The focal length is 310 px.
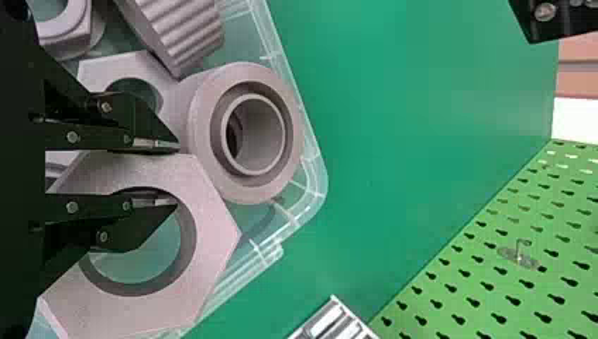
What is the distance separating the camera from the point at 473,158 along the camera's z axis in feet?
2.31

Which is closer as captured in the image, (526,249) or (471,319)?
(471,319)

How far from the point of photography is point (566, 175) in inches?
31.64

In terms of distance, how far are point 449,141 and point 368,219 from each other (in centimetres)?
25.0

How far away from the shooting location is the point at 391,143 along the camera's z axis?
54.2cm

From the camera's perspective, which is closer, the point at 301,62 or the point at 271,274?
the point at 301,62

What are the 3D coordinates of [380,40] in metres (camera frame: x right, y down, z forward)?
(0.123, -0.204, 0.468)

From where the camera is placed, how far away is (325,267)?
534mm

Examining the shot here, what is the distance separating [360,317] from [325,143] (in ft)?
1.28

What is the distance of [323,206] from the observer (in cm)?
49.4

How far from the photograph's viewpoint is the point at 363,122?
0.49 meters

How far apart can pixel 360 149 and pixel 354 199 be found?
0.09 metres

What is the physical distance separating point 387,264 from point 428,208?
152 millimetres

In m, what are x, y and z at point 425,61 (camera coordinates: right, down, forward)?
(0.220, -0.195, 0.534)

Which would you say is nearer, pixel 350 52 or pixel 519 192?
pixel 350 52

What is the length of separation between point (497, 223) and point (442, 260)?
0.567 ft

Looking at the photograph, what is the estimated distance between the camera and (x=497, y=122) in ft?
2.37

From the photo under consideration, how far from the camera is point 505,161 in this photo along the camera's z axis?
80.0cm

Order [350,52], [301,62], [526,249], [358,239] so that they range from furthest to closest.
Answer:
[526,249] > [358,239] > [350,52] > [301,62]

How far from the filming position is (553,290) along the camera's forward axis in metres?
0.58

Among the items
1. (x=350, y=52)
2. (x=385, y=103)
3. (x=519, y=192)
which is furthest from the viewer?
(x=519, y=192)

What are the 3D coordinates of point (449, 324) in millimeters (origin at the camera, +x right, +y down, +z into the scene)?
(294, 299, 595)

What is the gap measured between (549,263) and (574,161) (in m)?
0.39
